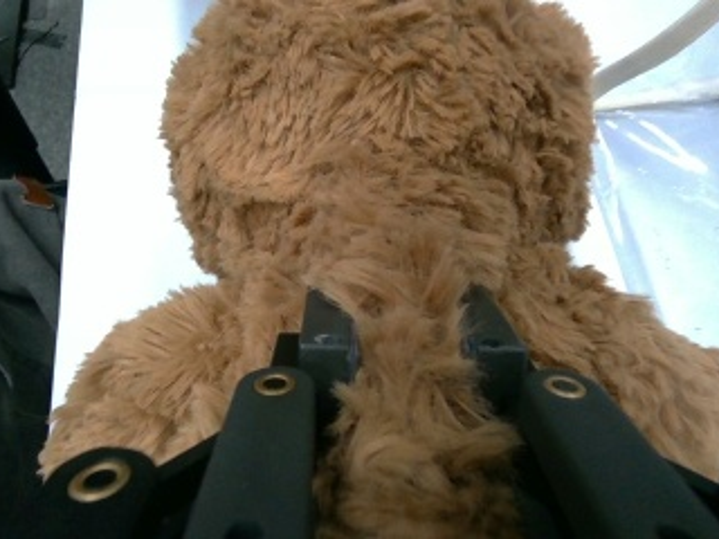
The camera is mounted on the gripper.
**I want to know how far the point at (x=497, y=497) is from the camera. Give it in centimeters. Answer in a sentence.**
In this image, the depth of the point at (x=497, y=497) is roughly 6.9cm.

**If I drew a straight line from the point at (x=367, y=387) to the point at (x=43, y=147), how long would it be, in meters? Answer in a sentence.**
The point at (x=367, y=387) and the point at (x=43, y=147) sit about 1.174m from each other.

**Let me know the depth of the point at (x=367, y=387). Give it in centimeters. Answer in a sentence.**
From the viewpoint of this photo, the point at (x=367, y=387) is 7.7cm away.

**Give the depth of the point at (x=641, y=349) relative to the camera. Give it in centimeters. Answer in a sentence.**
The z-distance from the camera to the point at (x=641, y=349) is 10.5cm.

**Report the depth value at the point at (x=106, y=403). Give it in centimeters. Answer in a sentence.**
The camera is separated from the point at (x=106, y=403) by 11.0cm.

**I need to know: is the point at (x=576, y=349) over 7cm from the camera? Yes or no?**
yes

